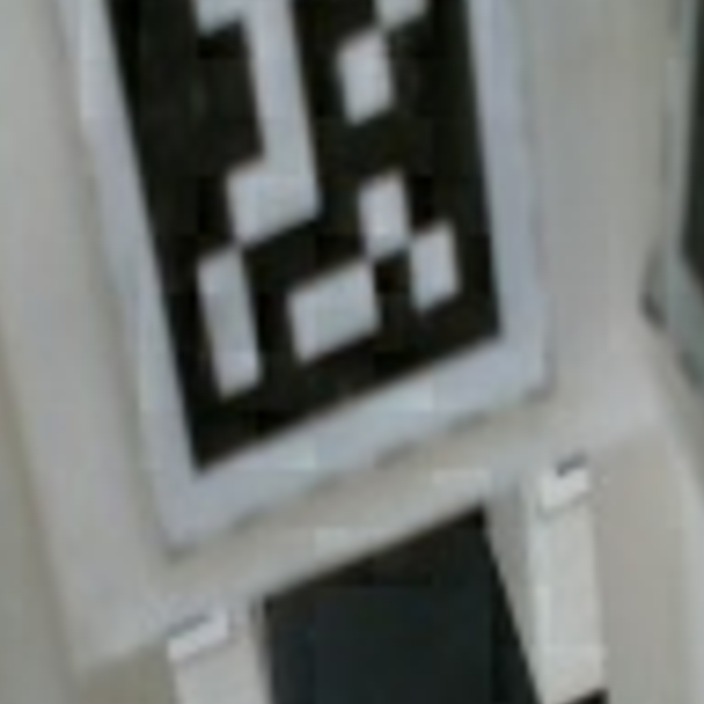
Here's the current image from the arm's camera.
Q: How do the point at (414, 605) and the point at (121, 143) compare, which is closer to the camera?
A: the point at (121, 143)
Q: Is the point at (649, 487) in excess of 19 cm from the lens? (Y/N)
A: N
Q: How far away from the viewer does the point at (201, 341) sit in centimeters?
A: 6.9 cm
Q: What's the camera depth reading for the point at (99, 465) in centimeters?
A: 7.0 cm
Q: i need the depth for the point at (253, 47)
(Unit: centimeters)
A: 6.6 cm
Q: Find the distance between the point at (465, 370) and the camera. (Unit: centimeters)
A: 7.2 cm
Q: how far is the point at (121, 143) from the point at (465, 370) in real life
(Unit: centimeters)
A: 2.2 cm
